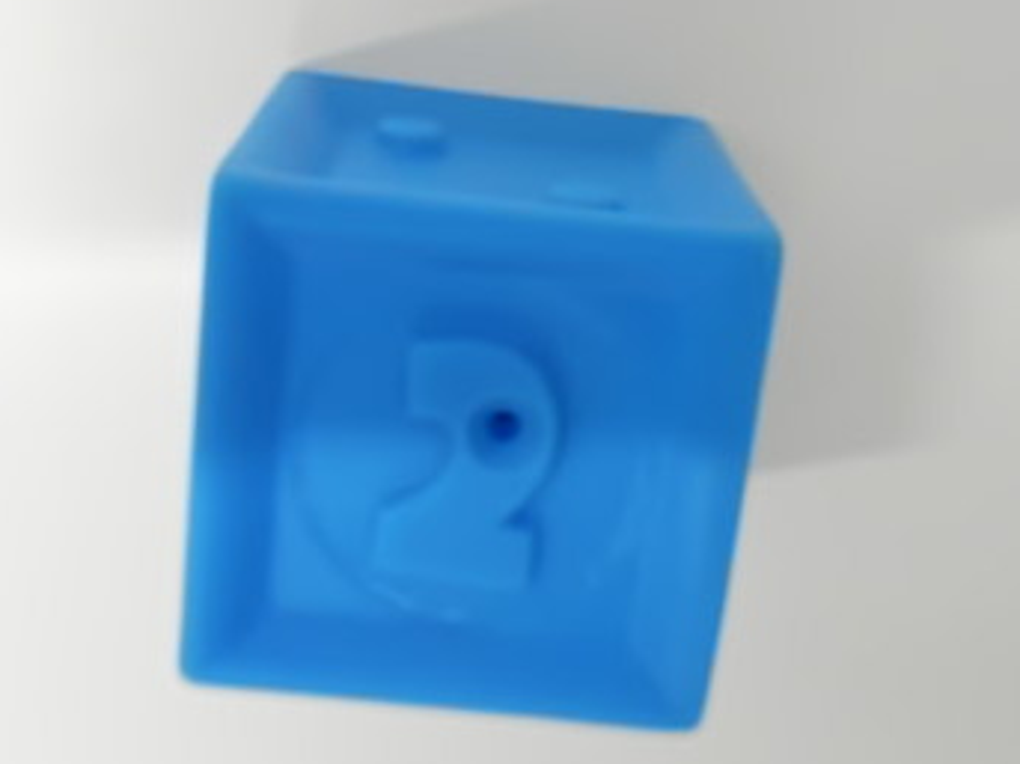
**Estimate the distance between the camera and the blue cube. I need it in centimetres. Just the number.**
14.3

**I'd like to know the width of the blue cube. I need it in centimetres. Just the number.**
5.3

